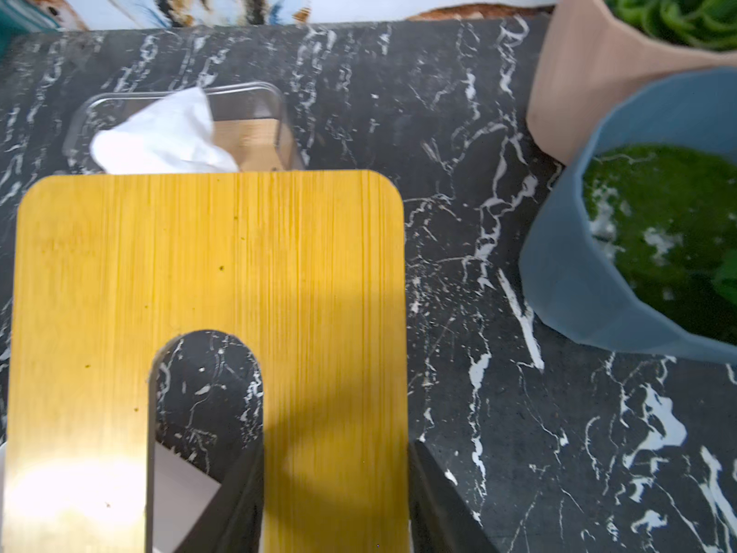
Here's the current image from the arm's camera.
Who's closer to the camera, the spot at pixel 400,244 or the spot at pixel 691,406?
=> the spot at pixel 400,244
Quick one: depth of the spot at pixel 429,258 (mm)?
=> 294 millimeters
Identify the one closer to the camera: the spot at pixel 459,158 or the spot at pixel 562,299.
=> the spot at pixel 562,299
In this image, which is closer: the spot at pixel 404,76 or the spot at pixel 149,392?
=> the spot at pixel 149,392
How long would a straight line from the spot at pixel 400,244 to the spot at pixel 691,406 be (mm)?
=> 291 millimeters
